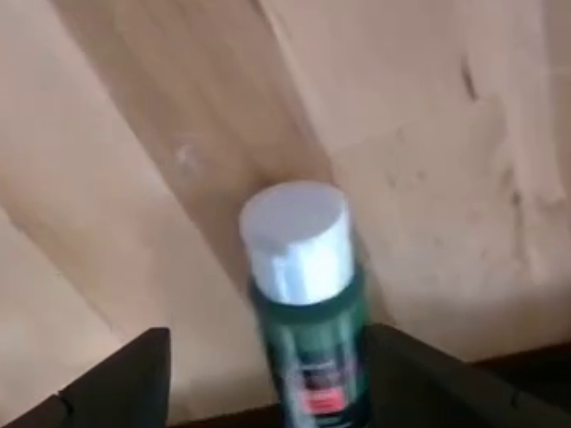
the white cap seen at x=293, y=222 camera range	13.5 centimeters
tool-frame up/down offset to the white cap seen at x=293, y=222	1.6 centimeters up
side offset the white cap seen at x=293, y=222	0.6 centimeters to the right
